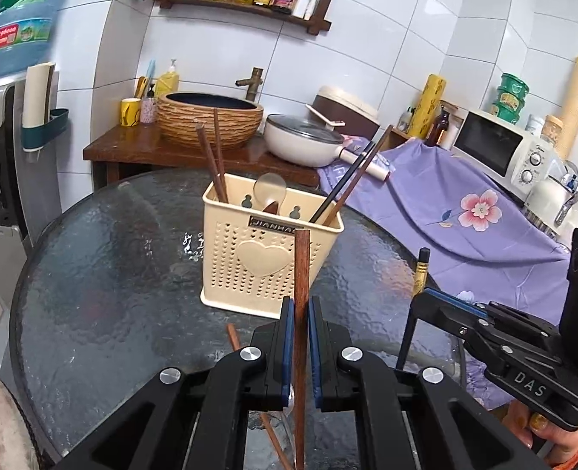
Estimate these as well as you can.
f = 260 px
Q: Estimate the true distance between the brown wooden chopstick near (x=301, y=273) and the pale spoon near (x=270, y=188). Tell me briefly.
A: Around 17.4 cm.
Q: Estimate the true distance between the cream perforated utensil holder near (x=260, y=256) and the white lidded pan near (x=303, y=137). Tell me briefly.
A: Around 59.1 cm.
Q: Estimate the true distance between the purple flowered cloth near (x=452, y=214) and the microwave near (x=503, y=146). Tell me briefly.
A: Around 36.7 cm.
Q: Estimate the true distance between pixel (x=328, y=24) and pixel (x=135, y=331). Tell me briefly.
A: Around 124.5 cm.
